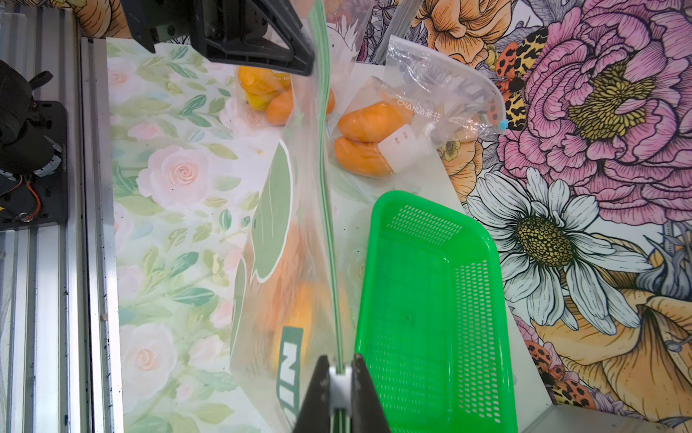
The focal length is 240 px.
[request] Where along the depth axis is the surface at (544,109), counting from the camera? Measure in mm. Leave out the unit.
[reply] 434
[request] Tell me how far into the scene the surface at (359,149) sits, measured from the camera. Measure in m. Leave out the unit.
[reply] 0.485
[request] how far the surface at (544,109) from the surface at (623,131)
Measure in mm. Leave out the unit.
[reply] 112
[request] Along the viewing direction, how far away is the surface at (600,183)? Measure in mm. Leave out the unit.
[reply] 386
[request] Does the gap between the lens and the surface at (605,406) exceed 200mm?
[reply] Yes
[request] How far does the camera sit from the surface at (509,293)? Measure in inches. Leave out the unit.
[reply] 21.4
